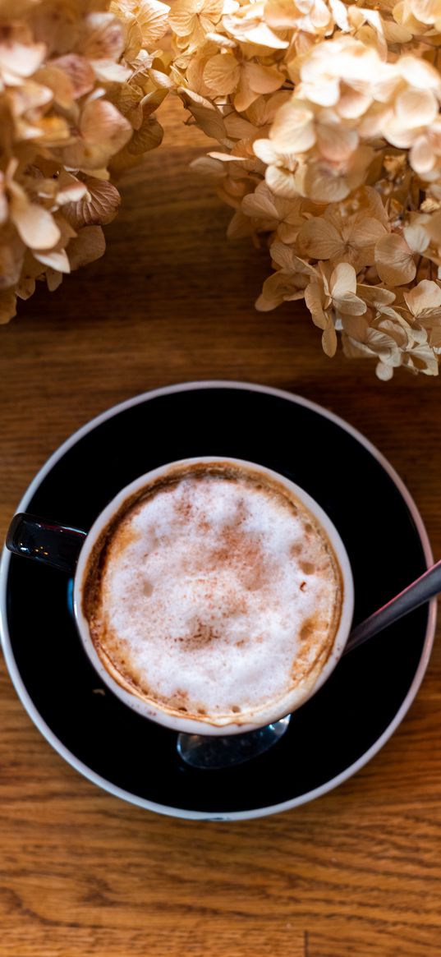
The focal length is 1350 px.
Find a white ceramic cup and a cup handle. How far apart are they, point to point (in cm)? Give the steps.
White ceramic cup: pixel (206, 721), depth ≈ 41.5 cm
Cup handle: pixel (45, 540), depth ≈ 42.3 cm
Difference in the image plane ≈ 7.5 cm
Depth difference = 42.3 − 41.5 = 0.8 cm
Total distance = √(difference in the image plane² + depth difference²) = √(7.5² + 0.8²) = 7.5 cm
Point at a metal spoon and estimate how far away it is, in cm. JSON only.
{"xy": [274, 731], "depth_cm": 45.3}
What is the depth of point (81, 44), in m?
0.349
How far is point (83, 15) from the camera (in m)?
0.351
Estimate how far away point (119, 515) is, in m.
0.431
